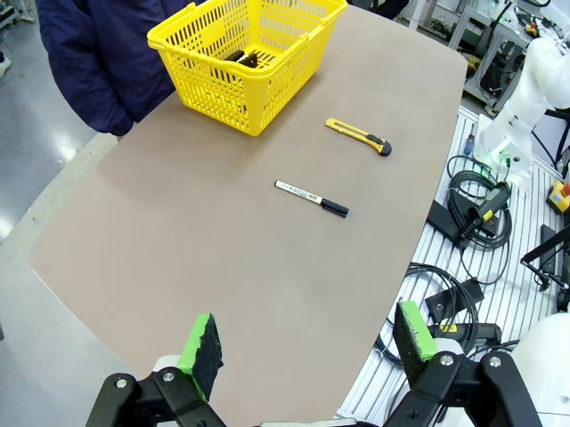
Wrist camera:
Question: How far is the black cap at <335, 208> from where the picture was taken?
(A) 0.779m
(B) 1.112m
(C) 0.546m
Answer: C

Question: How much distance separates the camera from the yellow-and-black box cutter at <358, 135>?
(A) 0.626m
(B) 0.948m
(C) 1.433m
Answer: A

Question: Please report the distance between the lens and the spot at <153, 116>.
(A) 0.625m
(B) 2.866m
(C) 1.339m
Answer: A

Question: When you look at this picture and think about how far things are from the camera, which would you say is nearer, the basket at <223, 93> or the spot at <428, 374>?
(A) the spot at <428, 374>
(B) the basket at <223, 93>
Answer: A

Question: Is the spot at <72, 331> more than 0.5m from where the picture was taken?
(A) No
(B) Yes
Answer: B

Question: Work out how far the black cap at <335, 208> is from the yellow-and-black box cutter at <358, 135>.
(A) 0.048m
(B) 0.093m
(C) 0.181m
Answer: C

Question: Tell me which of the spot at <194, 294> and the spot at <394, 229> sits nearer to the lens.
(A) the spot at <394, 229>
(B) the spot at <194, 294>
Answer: B

